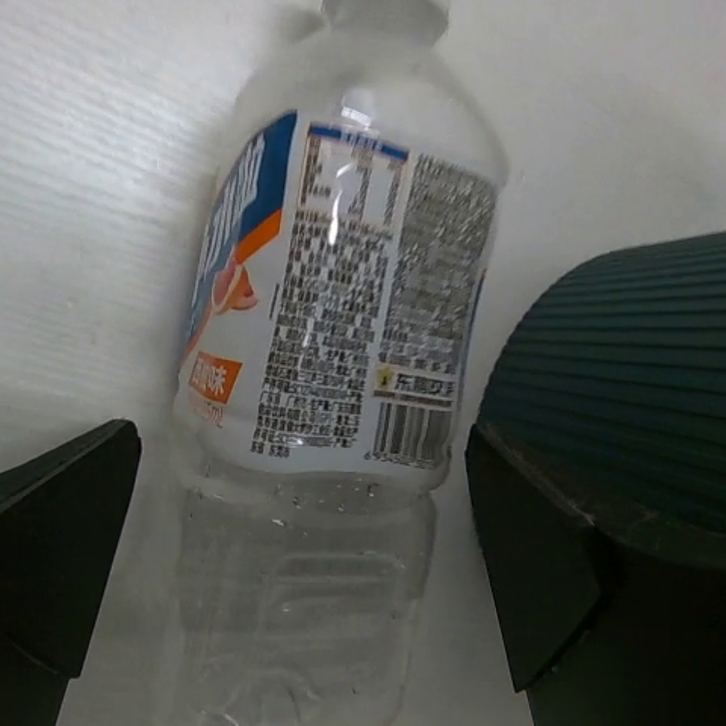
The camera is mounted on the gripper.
Do you know how far the fingertips are from the labelled bottle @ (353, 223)? Answer in a sentence.
Answer:
The labelled bottle is located 0.056 meters from the end effector's fingertips.
